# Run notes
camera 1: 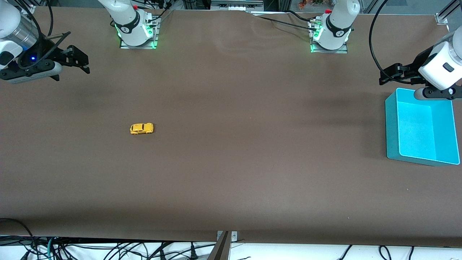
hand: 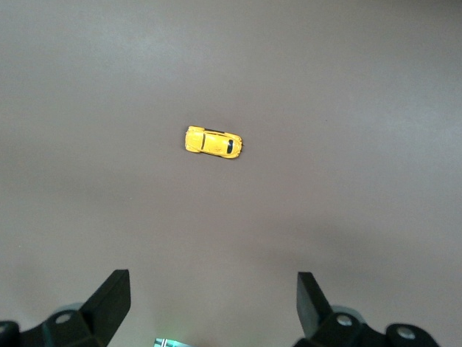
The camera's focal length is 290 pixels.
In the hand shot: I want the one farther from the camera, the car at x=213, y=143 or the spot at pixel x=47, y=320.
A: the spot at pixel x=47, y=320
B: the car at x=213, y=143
B: the car at x=213, y=143
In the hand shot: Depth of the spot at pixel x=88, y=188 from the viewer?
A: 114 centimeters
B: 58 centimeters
B: 58 centimeters
